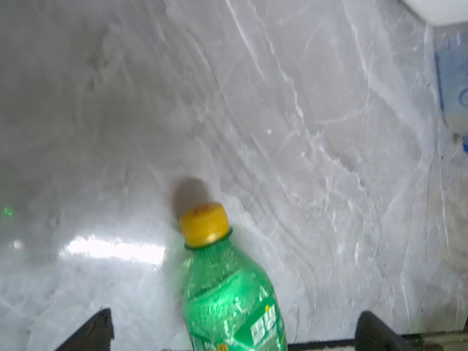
1. In image coordinates, must the green bottle located at (x=232, y=312) move up or down to reach the yellow cap located at (x=203, y=222)?
up
2. Please indicate whether the robot's gripper is to the left or right of the yellow cap located at (x=203, y=222) in the image.
right
3. Hey, if I nudge the gripper 1 inch forward, are the fingertips going to end up past the green bottle located at (x=232, y=312)? Yes or no?
No.
